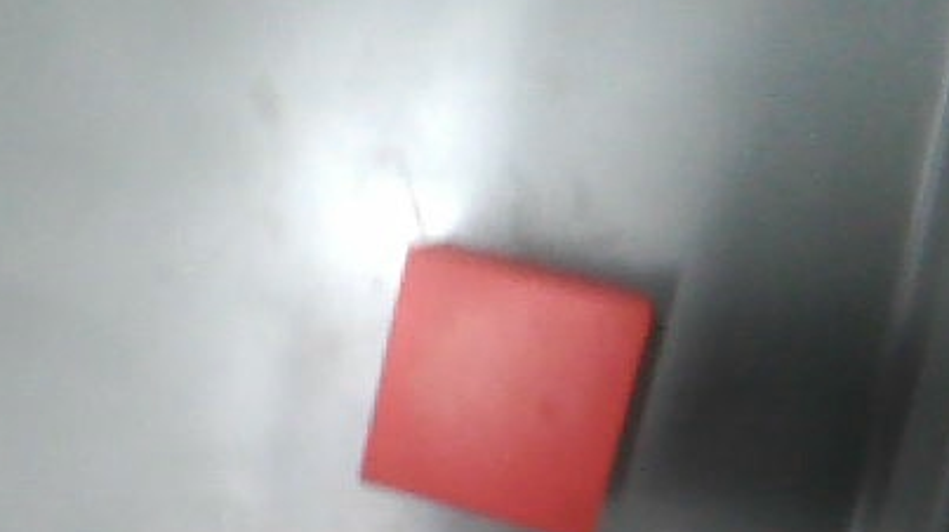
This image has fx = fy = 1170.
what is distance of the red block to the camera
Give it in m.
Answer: roughly 0.160 meters
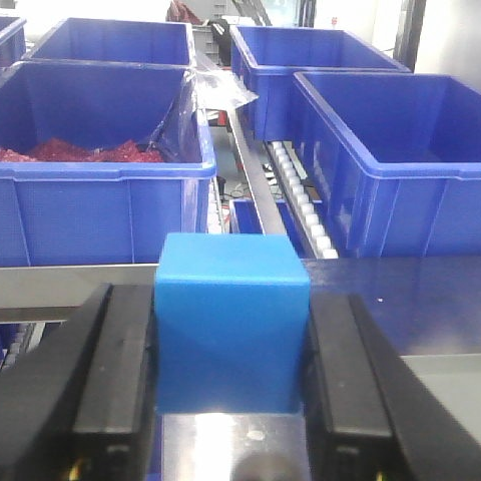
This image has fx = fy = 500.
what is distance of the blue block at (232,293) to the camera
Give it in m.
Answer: roughly 0.104 meters
